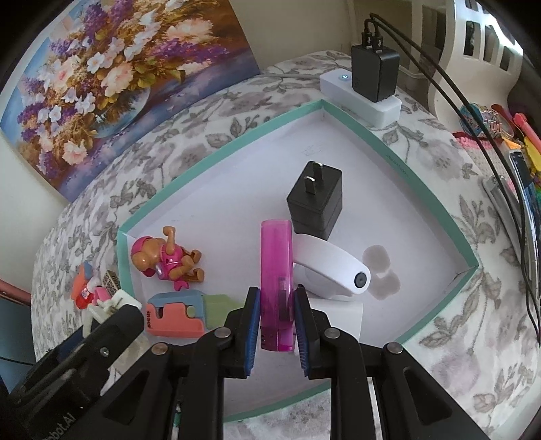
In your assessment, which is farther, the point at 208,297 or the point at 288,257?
the point at 208,297

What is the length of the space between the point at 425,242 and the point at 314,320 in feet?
0.426

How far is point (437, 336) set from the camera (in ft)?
0.388

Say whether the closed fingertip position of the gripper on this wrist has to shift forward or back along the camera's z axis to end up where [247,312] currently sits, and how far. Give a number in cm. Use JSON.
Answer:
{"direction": "back", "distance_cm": 3.4}

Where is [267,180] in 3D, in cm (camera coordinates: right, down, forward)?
(-0.7, -5.8, 20.4)

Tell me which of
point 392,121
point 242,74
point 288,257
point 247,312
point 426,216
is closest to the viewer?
point 247,312

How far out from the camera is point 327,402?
0.406 ft

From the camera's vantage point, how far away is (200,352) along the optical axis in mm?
66

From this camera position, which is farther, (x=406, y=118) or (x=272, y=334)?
(x=406, y=118)

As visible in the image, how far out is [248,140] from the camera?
205 mm

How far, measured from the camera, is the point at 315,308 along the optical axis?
128 millimetres

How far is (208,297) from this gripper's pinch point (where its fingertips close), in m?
0.066

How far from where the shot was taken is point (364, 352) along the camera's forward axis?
0.069 m

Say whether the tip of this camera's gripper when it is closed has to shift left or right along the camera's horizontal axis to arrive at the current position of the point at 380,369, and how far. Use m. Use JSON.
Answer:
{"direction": "right", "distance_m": 0.041}

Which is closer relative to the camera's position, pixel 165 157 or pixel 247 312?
pixel 247 312

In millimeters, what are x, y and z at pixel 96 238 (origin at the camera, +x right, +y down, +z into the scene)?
(-311, -1, 265)

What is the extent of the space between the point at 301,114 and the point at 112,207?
1.080 ft

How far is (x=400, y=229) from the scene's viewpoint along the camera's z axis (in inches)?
6.15

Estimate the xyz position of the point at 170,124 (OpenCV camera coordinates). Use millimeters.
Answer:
(-196, -216, 314)

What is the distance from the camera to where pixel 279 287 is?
117 mm

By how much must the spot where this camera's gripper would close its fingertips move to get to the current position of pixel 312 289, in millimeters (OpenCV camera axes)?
(27, 1, 18)

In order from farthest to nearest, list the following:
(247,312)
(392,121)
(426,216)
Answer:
(392,121) > (426,216) > (247,312)

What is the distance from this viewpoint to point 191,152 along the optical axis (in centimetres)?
25.8

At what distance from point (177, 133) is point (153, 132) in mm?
91

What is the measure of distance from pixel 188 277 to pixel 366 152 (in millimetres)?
212

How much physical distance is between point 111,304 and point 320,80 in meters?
0.337

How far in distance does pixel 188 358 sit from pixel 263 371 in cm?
10.1
